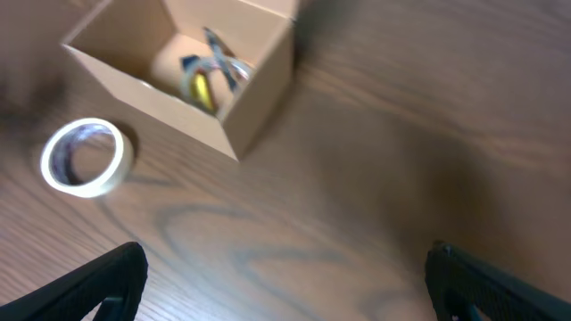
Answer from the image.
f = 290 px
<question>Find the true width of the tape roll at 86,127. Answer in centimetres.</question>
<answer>9.9 centimeters, roughly.</answer>
